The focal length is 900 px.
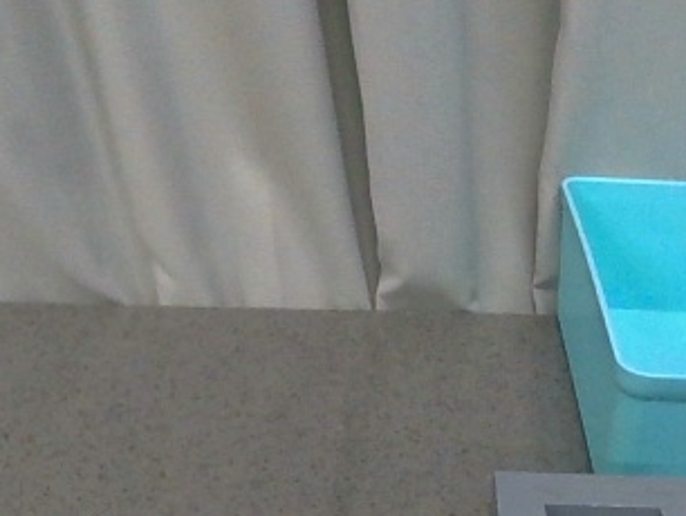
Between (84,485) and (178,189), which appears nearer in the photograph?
(84,485)

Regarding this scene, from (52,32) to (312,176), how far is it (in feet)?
0.604

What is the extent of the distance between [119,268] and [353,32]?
24.4 centimetres

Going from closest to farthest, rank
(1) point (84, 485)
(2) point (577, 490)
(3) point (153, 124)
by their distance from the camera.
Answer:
(2) point (577, 490) < (1) point (84, 485) < (3) point (153, 124)

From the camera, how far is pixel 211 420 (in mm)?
552

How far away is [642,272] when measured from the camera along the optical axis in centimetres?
64.5

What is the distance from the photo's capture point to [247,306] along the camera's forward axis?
2.225 ft

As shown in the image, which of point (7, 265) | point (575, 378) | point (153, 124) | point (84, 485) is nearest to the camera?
point (84, 485)

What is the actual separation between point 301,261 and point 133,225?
120 millimetres

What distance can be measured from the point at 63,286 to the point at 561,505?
0.435 meters

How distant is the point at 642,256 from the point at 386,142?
207mm

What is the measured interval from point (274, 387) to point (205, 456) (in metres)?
0.080

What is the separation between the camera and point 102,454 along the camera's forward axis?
0.523 metres

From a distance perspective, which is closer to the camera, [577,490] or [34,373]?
[577,490]

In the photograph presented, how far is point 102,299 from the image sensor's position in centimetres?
67.5

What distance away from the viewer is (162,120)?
61.2cm

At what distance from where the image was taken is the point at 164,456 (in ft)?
1.707

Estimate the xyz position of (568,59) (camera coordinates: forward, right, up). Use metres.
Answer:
(0.569, 0.141, 0.122)

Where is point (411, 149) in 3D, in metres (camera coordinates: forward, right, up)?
(0.591, 0.045, 0.069)

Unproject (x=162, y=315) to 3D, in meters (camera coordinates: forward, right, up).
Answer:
(0.668, -0.131, -0.043)

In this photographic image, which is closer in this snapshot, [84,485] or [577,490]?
[577,490]

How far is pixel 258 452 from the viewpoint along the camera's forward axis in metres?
0.524

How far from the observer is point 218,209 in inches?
25.32
